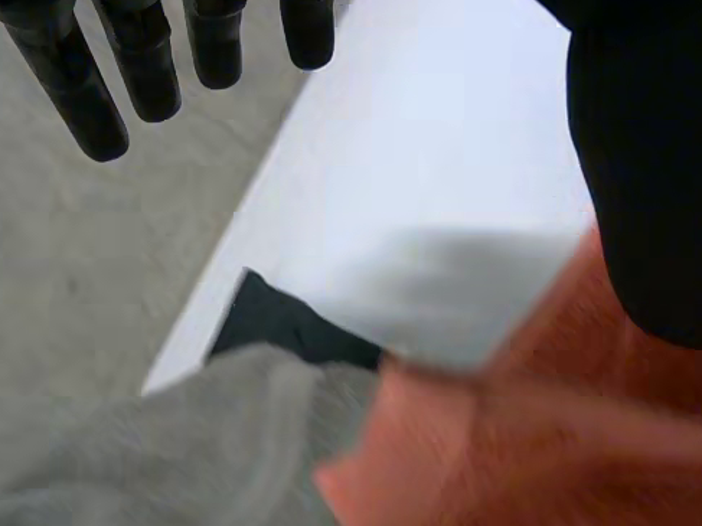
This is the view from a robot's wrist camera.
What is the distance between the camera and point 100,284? 51.7 cm
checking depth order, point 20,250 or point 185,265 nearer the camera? point 20,250
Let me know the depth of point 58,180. 48.4 cm
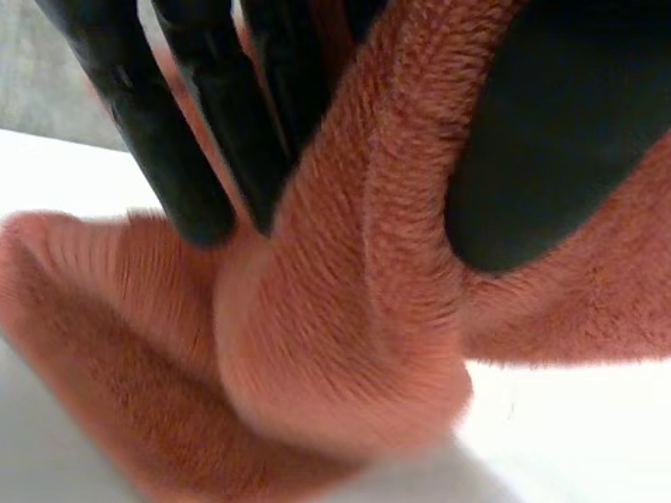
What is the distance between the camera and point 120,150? 63.8 cm
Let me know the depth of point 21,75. 56.6 cm
